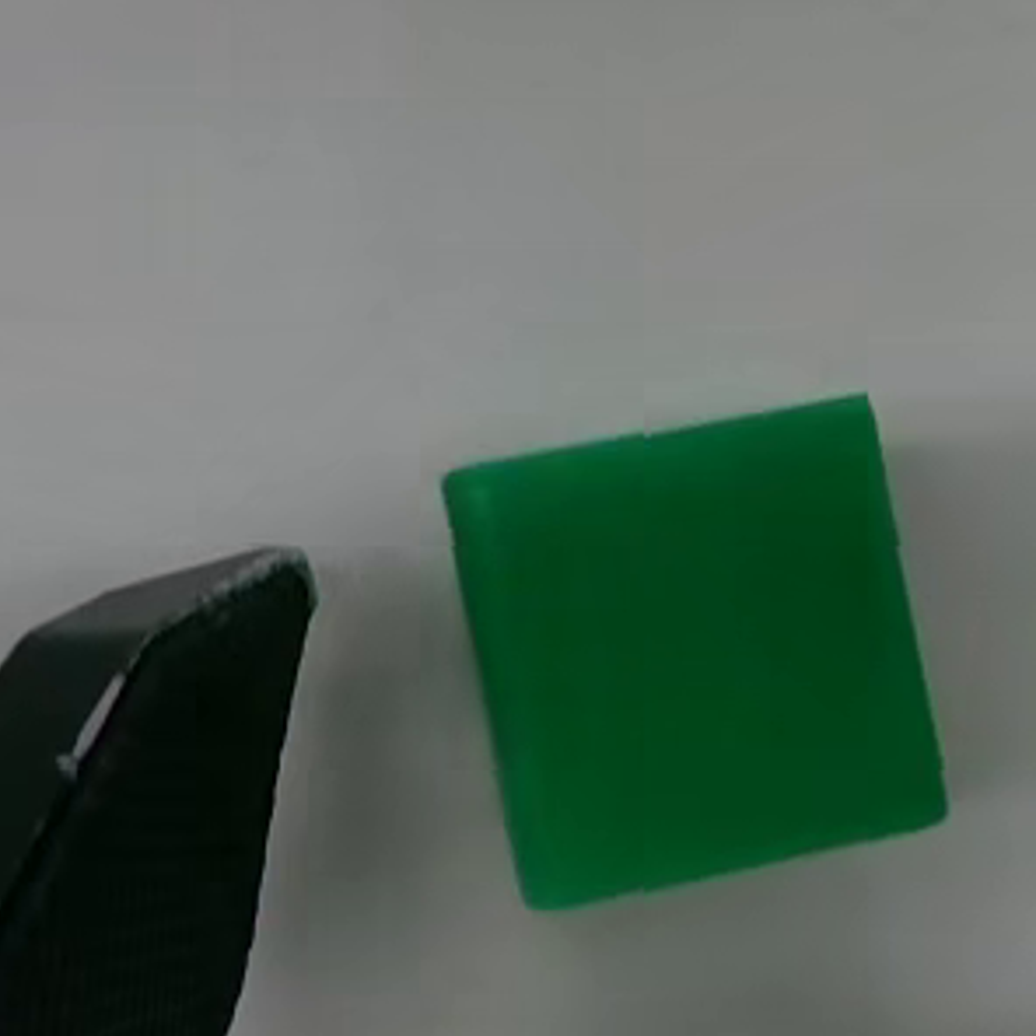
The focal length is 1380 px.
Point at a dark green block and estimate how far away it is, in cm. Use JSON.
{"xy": [687, 649], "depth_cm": 8.9}
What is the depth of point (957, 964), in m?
0.106
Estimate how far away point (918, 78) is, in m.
0.118
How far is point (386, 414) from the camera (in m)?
0.108
